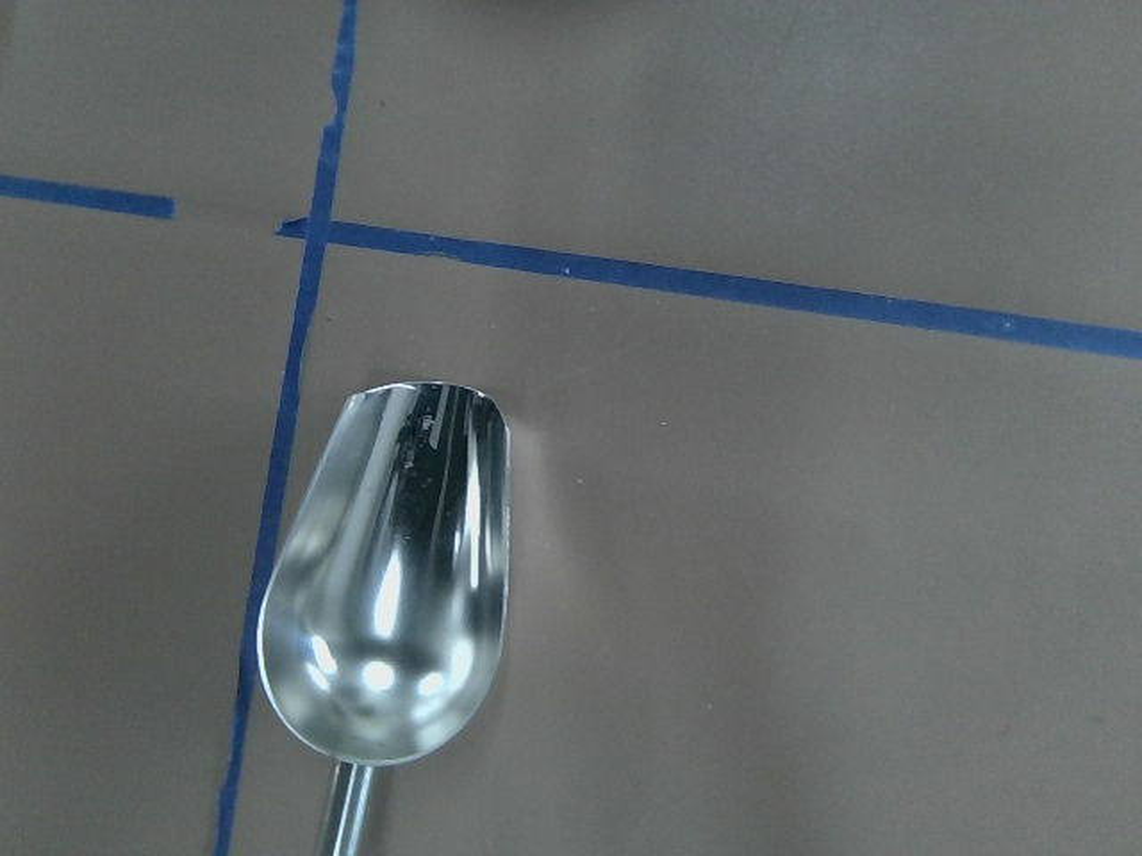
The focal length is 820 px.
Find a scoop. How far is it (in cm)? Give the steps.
Pixel: (386, 596)
Endpoints: (383, 387), (383, 765)
Size in the image = 765 - 387 = 378 px
Real size ≈ 14.8 cm
Distance = focal length * real size / size in the image = 820 * 14.8 / 378 = 32.1 cm
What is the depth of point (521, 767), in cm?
34.9
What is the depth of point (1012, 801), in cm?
31.3
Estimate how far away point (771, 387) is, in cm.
32.9
